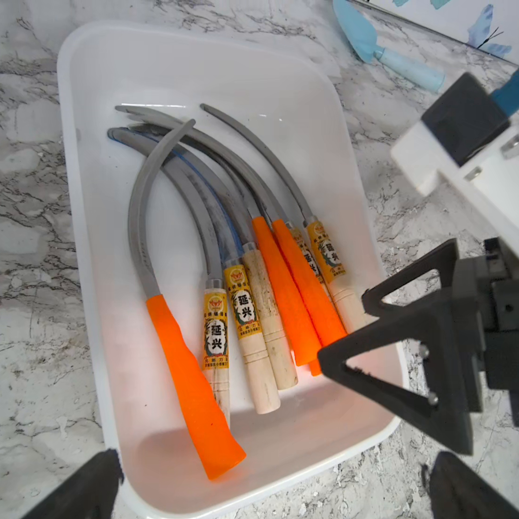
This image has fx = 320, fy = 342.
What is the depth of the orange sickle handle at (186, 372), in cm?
24.2
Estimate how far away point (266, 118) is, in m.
0.365
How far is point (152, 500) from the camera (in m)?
0.202
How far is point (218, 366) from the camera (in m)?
0.272
